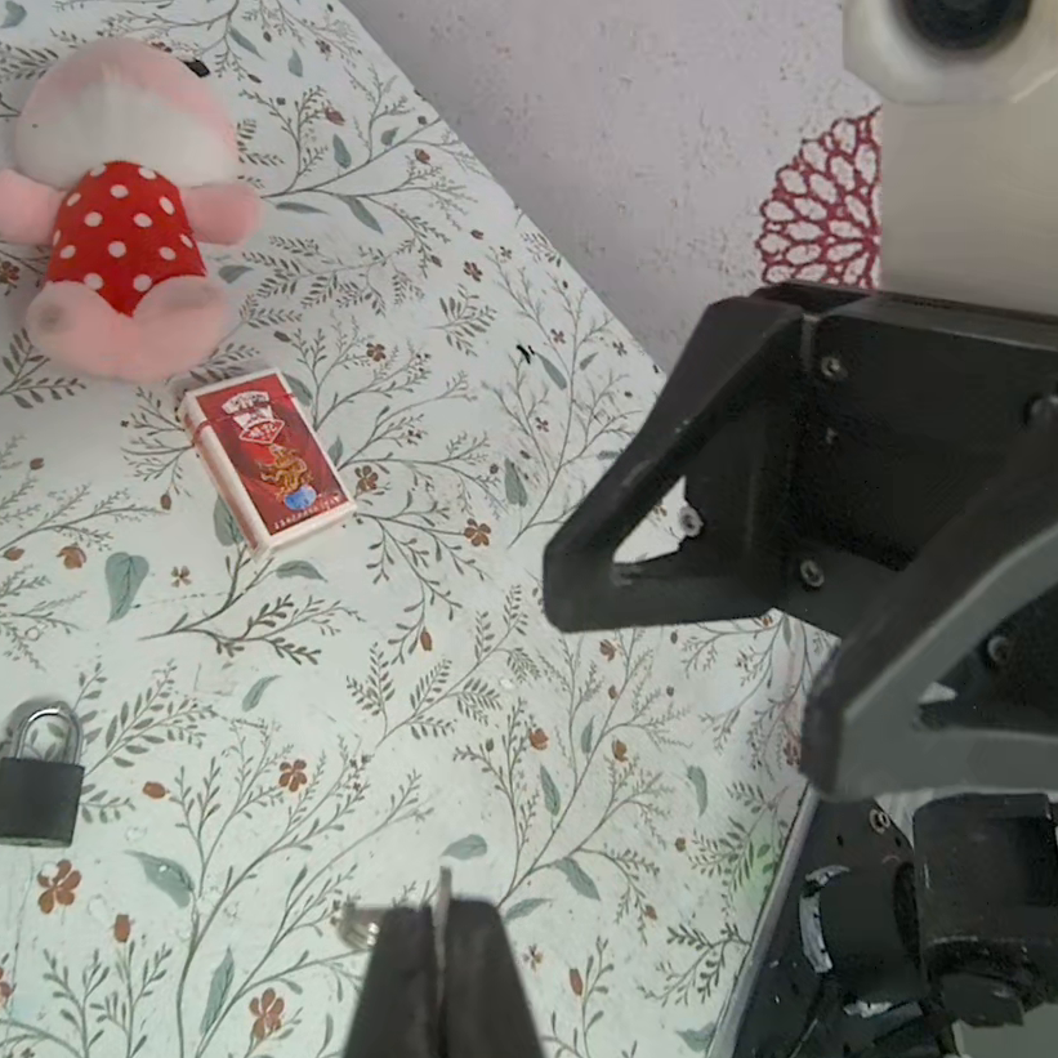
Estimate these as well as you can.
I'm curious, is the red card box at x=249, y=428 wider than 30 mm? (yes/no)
Yes.

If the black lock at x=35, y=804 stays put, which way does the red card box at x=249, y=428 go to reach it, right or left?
left

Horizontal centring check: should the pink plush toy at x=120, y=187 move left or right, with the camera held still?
right

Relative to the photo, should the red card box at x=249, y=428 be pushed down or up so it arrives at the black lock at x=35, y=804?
down

